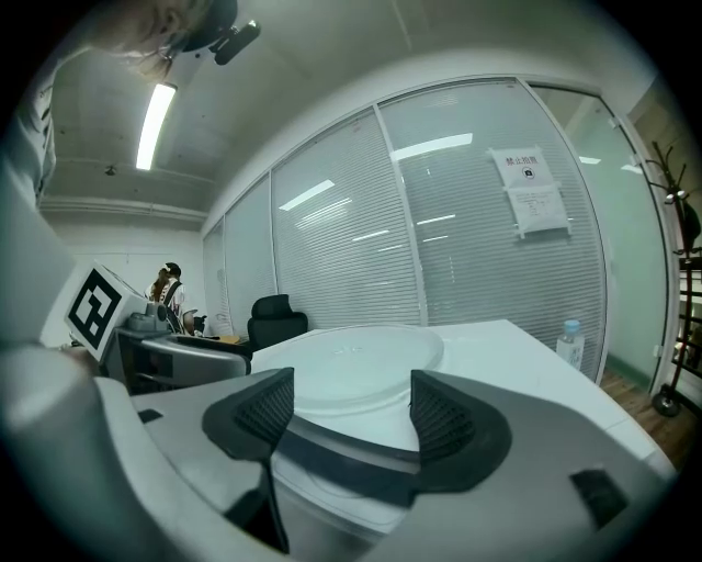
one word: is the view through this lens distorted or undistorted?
Distorted
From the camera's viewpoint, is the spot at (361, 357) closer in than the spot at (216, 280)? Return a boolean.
true
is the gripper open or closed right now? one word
Open
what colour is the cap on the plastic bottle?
The bottle cap is blue.
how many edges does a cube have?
A cube has 12 edges.
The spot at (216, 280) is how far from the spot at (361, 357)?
Somewhere around 260.1 centimetres.
